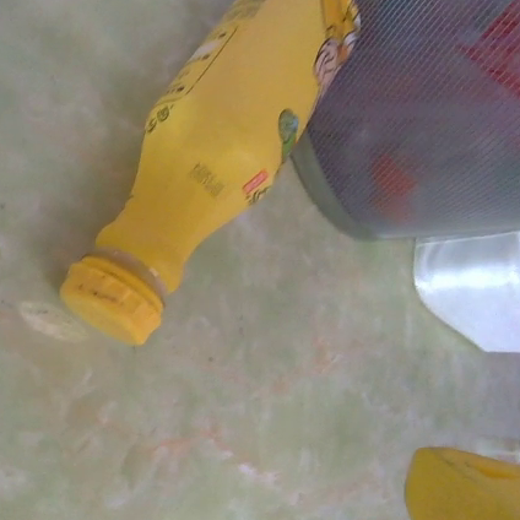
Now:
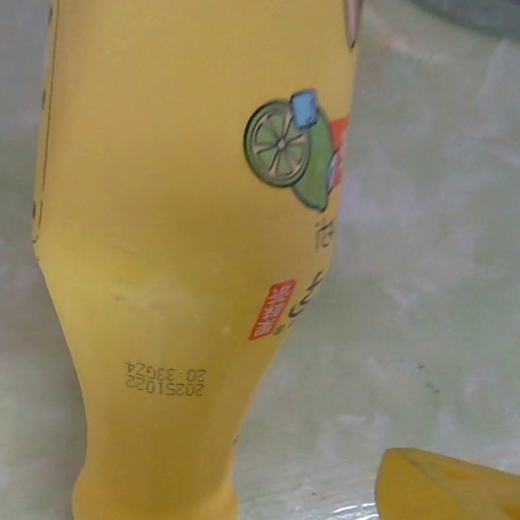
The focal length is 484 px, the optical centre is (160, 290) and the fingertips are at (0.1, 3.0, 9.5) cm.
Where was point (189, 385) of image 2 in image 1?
[214, 189]
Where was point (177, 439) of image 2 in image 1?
[192, 213]
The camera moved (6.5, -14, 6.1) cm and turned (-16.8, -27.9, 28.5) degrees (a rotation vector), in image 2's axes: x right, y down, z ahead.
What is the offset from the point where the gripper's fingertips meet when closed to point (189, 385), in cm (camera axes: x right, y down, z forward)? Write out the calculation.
Same point in image 1: (214, 189)
Lens distortion: small
Corrected for the turn = (214, 189) rotated by (16.8, 27.9, -28.5) degrees = (384, -93)
Shift in y = -93 - 385 = -478 px
Pixels from centre = -93 - 290 = -383 px
Depth = (focal length · move down - pixels from centre · move ahead) / shift = (484 · (-14) - (-383) · 6.1) / (-478) = (-6776 - (-2336.3)) / (-478) = -4439.7 / (-478) = 9.3 cm
Right of the camera = (x - centre x) · depth / focal length = (189 - 160) · 9.3 / 484 = 0.6 cm
Down from the camera = (y - centre y) · depth / focal length = (385 - 290) · 9.3 / 484 = 1.8 cm
Offset = (right, down, depth) - fingertips = (0.6, 1.8, 9.3) - (0.1, 3.0, 9.5) = (0.5, -1.2, -0.2) cm
Between the fingers? maybe
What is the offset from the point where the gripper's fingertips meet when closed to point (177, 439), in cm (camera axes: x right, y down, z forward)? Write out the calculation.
Same point in image 1: (192, 213)
Lens distortion: small
Corrected for the turn = (192, 213) rotated by (16.8, 27.9, -28.5) degrees = (369, -42)
Shift in y = -42 - 439 = -481 px
Pixels from centre = -42 - 290 = -332 px
Depth = (focal length · move down - pixels from centre · move ahead) / shift = (484 · (-14) - (-332) · 6.1) / (-481) = (-6776 - (-2025.2)) / (-481) = -4750.8 / (-481) = 9.9 cm
Right of the camera = (x - centre x) · depth / focal length = (177 - 160) · 9.9 / 484 = 0.3 cm
Down from the camera = (y - centre y) · depth / focal length = (439 - 290) · 9.9 / 484 = 3.0 cm
Offset = (right, down, depth) - fingertips = (0.3, 3.0, 9.9) - (0.1, 3.0, 9.5) = (0.2, 0.0, 0.4) cm
Between the fingers? yes
